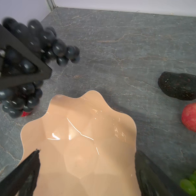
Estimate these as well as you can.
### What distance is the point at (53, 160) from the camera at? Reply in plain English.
In this image, the depth of the point at (53, 160) is roughly 0.245 m.

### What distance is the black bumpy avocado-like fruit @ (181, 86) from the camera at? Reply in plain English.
In this image, the depth of the black bumpy avocado-like fruit @ (181, 86) is roughly 0.249 m.

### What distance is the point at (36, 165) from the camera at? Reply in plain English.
In this image, the depth of the point at (36, 165) is roughly 0.089 m.

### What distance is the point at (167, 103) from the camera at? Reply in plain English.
In this image, the depth of the point at (167, 103) is roughly 0.288 m.

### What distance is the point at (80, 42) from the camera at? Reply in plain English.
In this image, the depth of the point at (80, 42) is roughly 0.443 m.

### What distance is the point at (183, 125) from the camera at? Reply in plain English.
In this image, the depth of the point at (183, 125) is roughly 0.263 m.

